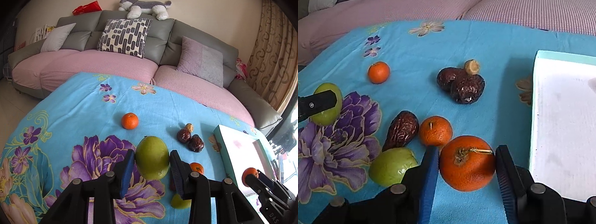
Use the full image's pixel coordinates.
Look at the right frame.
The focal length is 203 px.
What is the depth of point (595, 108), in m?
0.221
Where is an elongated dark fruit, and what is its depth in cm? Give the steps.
Position in the image: (401, 130)
Endpoints: (388, 128), (414, 137)
Size in pixels = √((414 − 388)² + (137 − 128)²) = 28 px
True size ≈ 3.0 cm
Depth = focal length × true size / size in pixels = 203 × 3.0 / 28 = 21.8 cm
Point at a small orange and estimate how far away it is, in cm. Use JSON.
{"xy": [378, 72], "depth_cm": 30.6}
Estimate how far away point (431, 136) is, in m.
0.199
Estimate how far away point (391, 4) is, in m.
0.685
